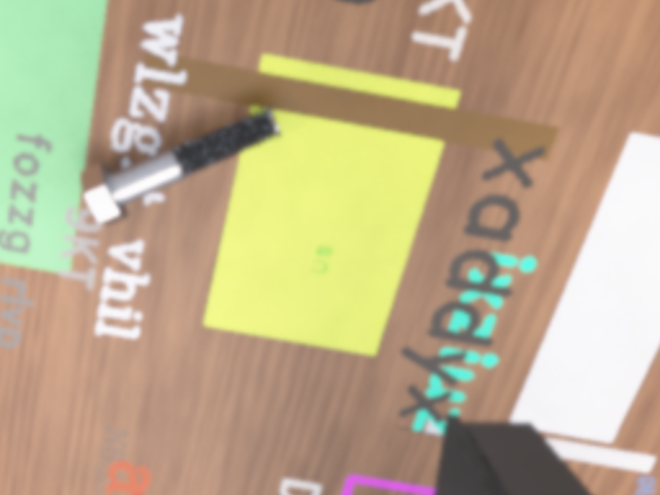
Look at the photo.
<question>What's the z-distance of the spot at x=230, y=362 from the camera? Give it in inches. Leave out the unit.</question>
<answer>8.7</answer>
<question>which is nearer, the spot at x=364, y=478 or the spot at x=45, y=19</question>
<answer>spot at x=45, y=19</answer>
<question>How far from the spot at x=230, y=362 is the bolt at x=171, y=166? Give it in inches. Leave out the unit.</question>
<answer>2.3</answer>
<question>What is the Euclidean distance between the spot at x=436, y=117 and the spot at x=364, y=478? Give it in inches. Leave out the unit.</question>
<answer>4.0</answer>
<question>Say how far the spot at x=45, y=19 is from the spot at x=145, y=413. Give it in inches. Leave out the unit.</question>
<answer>4.1</answer>
